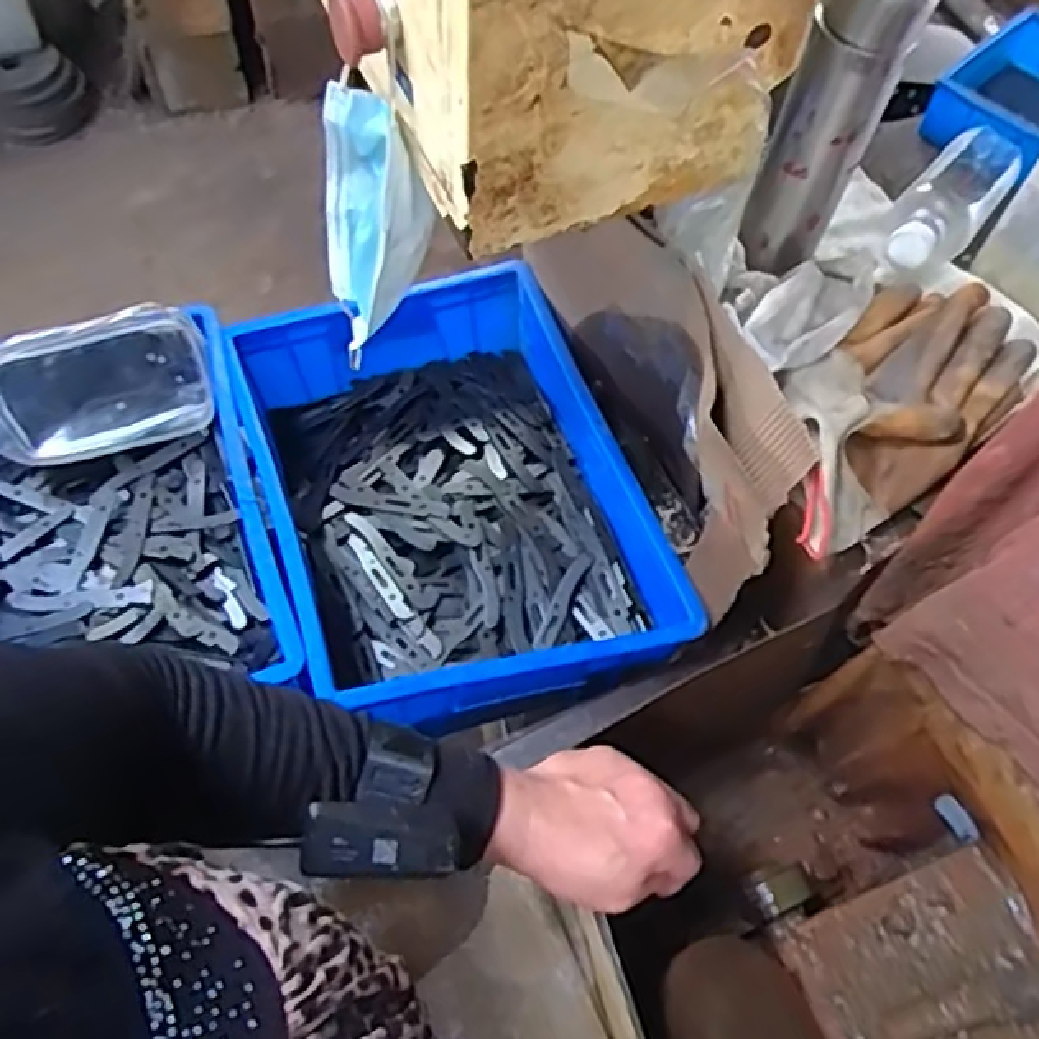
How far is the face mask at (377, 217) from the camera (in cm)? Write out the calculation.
Opposite edges: (347, 67), (356, 369)
Physical span ≈ 19.9 cm
Span in pixels = sqrt((356 - 347)^2 + (369 - 67)^2) = 302 px
Focal length ≈ 910 px
Depth = focal length * physical span / span in pixels = 910 * 19.9 / 302 = 60.0 cm
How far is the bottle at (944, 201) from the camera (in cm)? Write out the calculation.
Opposite edges: (999, 134), (895, 272)
Physical span ≈ 13.9 cm
Span in pixels = sqrt((999 - 895)^2 + (272 - 134)^2) = 173 px
Depth = focal length * physical span / span in pixels = 910 * 13.9 / 173 = 73.1 cm
